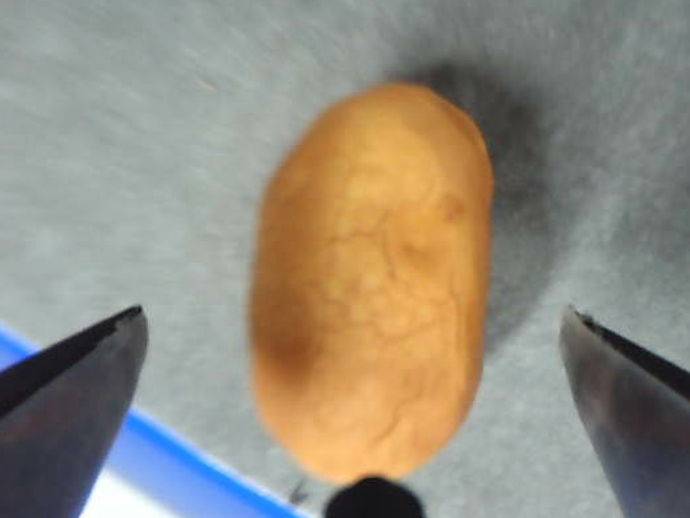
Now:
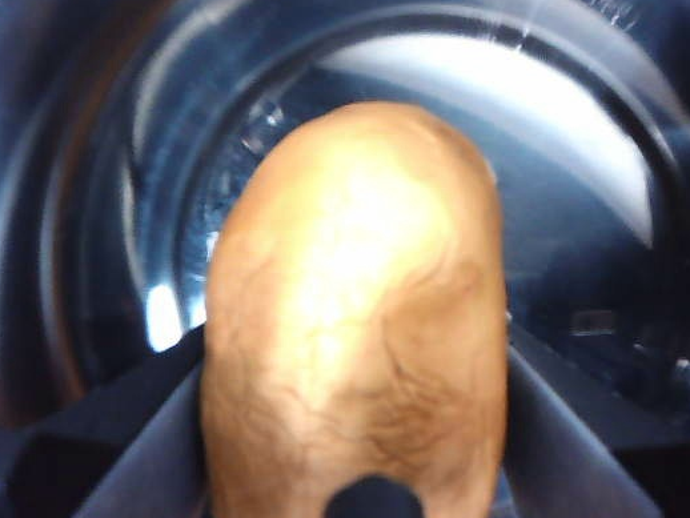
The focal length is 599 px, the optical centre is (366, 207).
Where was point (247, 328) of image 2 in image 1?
moved
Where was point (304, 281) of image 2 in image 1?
moved
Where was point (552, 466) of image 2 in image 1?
on the gripper
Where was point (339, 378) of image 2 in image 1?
moved
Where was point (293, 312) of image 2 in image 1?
moved
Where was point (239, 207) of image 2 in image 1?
moved
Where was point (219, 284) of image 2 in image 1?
moved
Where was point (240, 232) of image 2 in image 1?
moved
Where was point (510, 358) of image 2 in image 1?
on the gripper
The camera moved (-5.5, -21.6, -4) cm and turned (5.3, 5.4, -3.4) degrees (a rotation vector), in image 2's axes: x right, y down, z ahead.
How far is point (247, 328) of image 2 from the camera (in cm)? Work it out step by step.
In image 1: it moved, so can't triangulate
Depth ≈ 8.7 cm
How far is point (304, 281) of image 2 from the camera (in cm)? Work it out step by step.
In image 1: it moved, so can't triangulate
Depth ≈ 8.5 cm
